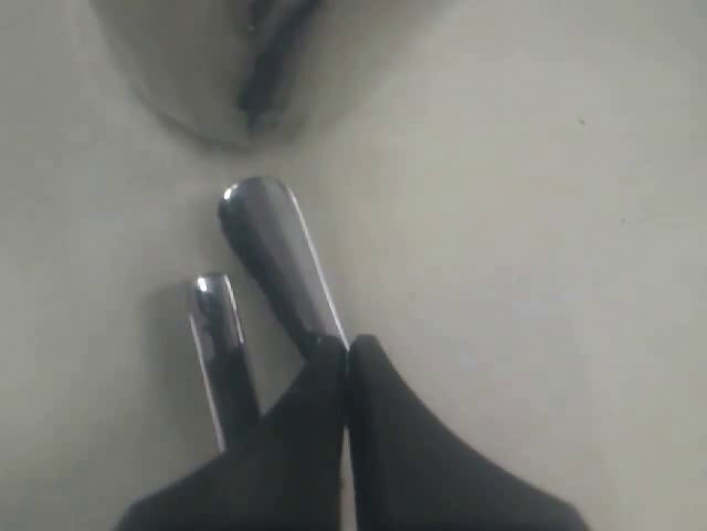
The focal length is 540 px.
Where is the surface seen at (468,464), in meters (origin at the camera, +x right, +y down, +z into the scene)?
(0.014, 0.028, 0.068)

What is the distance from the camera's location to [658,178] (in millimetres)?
173

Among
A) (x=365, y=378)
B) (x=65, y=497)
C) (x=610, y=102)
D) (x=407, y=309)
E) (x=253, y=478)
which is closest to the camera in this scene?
(x=253, y=478)

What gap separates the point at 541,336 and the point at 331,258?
0.216 ft

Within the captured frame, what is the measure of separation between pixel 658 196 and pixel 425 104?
0.267ft

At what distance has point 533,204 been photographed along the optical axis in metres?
0.161

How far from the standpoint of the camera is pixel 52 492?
120 millimetres

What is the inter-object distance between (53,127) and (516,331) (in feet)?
0.428

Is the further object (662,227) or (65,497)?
(662,227)

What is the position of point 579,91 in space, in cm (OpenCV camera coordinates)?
(7.0, -4.6, 16.9)

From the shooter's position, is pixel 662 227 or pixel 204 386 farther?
pixel 662 227

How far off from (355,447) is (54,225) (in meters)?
0.085

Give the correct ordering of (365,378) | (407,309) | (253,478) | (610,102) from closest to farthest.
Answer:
(253,478) < (365,378) < (407,309) < (610,102)

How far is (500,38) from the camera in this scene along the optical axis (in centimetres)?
16.3

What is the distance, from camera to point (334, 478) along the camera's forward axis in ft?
0.213

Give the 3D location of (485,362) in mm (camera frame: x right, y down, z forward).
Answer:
(37, 34, 152)

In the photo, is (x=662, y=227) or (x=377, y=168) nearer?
(x=377, y=168)

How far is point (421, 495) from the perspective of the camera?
0.059 metres

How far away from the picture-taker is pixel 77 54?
0.430 feet

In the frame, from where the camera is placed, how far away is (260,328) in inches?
5.27

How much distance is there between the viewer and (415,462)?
68 millimetres

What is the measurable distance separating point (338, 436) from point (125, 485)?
7.2 centimetres

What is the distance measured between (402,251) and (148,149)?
0.229 ft
